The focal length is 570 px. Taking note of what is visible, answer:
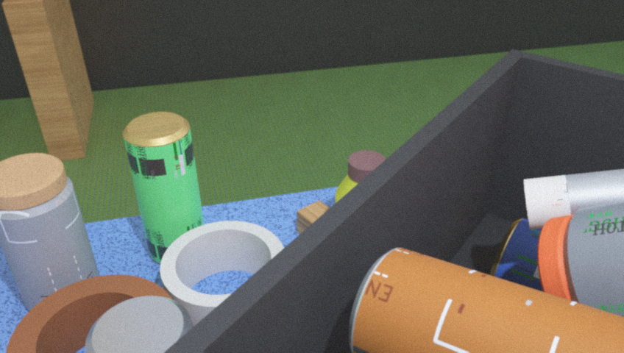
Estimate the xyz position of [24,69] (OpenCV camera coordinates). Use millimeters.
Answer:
(-1029, -383, 2040)

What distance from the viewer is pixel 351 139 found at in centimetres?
240.4

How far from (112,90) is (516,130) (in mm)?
2588

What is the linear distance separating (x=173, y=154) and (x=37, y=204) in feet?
0.341

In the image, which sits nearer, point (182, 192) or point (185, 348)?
point (185, 348)

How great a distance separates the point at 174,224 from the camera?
0.487 m

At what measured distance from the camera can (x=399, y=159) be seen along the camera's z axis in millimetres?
351

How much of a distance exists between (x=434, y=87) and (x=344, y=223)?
2622 mm

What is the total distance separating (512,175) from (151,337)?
1.248 feet

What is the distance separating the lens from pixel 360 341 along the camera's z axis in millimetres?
275

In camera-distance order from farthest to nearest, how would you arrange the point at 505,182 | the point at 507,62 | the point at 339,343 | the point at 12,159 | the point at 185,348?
1. the point at 505,182
2. the point at 507,62
3. the point at 12,159
4. the point at 339,343
5. the point at 185,348

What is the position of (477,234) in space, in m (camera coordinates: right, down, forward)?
(0.159, 0.056, 0.548)

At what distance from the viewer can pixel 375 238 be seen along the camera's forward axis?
0.347 meters

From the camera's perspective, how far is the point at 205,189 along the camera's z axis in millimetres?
2111

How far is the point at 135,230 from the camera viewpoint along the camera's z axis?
56.0cm

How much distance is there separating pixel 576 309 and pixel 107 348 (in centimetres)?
21.7

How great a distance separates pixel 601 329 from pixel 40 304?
368 mm

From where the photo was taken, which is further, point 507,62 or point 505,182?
point 505,182

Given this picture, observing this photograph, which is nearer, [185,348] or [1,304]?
[185,348]

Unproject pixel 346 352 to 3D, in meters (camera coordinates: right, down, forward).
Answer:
(0.023, 0.116, 0.374)

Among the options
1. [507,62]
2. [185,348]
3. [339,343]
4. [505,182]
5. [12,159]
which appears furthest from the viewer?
[505,182]

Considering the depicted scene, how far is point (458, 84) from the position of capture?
283.5cm

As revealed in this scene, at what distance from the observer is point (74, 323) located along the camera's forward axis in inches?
16.85
